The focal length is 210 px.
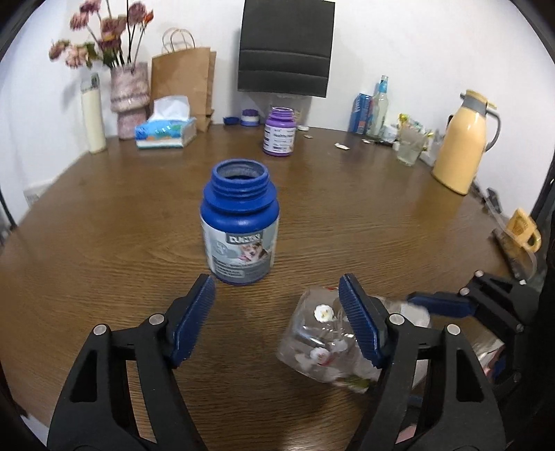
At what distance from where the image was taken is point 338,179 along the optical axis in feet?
1.27

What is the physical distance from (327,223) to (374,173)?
0.835 ft

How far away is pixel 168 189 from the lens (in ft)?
1.00

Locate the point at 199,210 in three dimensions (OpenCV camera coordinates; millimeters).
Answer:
(-102, -14, 272)

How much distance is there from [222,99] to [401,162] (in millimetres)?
602

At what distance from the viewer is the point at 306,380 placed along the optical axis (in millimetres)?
125

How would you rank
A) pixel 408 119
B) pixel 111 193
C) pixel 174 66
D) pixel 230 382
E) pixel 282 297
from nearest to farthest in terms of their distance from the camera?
1. pixel 230 382
2. pixel 282 297
3. pixel 111 193
4. pixel 174 66
5. pixel 408 119

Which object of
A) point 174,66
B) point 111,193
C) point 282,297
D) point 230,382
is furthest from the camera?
point 174,66

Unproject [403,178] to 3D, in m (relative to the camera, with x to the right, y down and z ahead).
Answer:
(0.313, -0.104, 0.453)

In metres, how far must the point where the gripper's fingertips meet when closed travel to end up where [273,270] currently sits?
0.08

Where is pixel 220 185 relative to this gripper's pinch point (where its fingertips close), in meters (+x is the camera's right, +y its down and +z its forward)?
(-0.037, -0.058, 0.009)

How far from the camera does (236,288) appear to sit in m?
0.19

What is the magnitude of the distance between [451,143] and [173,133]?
0.73 meters

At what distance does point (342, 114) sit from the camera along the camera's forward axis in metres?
0.71

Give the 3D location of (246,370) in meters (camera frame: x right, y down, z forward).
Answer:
(-0.022, 0.110, 0.128)

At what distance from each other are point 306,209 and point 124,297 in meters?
0.25

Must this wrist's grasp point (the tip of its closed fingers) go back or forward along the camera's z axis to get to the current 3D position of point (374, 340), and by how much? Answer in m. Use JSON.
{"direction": "back", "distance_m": 0.068}

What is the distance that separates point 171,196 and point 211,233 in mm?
178

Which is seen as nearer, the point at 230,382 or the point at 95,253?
the point at 230,382

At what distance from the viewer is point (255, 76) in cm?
48.2

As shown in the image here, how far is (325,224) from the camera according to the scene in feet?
0.90

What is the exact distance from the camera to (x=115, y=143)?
491mm

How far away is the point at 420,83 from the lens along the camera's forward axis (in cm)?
62.6

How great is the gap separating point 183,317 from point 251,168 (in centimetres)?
11.9

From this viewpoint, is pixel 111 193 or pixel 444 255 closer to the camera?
pixel 444 255

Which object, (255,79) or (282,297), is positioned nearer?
(282,297)

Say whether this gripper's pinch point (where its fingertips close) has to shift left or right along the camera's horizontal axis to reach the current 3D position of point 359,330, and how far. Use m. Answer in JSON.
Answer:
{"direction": "right", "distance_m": 0.036}
